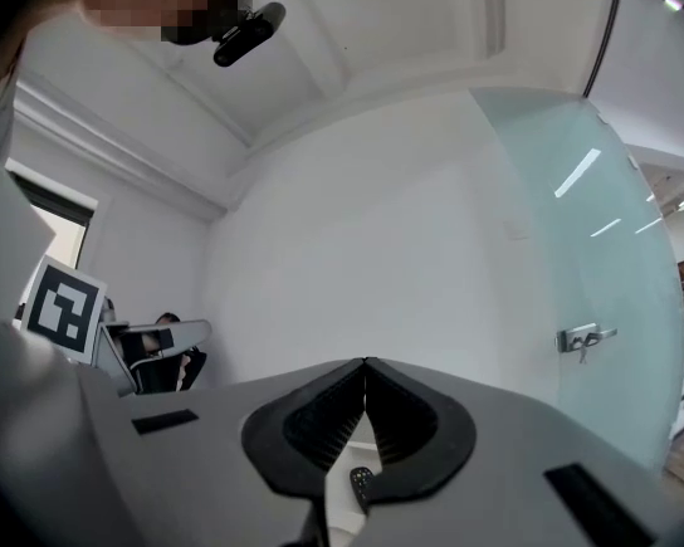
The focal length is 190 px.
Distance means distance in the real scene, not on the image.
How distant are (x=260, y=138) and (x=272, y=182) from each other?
3.734 ft

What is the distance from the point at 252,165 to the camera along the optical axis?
154.5 centimetres

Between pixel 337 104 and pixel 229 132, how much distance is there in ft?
4.184

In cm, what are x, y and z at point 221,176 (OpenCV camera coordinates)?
(-125.3, -97.1, 167.6)

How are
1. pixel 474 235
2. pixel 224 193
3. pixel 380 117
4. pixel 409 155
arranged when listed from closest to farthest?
pixel 474 235
pixel 409 155
pixel 380 117
pixel 224 193

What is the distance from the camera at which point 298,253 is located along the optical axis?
3.426 ft

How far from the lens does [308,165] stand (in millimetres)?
1178

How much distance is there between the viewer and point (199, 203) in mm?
1374

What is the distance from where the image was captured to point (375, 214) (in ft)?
2.883

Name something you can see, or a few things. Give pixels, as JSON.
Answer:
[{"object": "remote", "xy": [360, 487]}]

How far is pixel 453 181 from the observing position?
73.1 centimetres

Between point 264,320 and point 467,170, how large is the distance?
1.330 m

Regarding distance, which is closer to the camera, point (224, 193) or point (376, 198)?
point (376, 198)

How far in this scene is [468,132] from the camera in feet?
2.381

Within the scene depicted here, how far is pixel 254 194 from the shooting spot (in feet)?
4.568

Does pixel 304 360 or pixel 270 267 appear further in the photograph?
pixel 270 267

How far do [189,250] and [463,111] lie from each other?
230.6 cm

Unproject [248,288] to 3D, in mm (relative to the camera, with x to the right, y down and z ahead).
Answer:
(-608, 99, 1185)
